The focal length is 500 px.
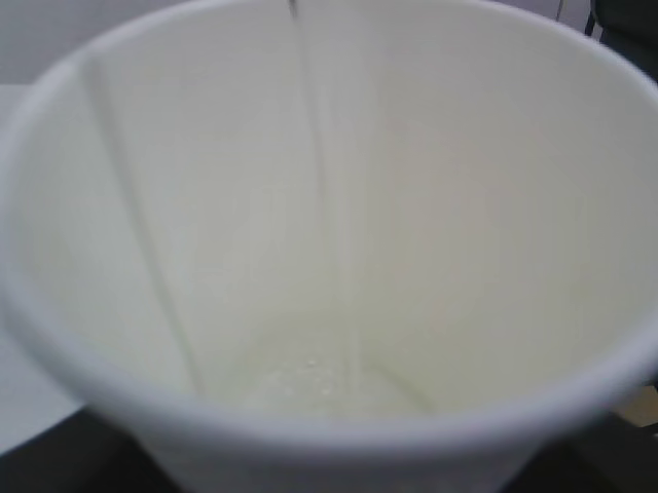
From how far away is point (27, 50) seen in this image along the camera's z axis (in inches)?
23.24

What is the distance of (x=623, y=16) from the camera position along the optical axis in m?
0.30

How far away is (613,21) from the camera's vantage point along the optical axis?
30.6 centimetres

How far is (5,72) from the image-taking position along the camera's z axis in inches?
23.54

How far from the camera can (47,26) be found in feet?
1.88
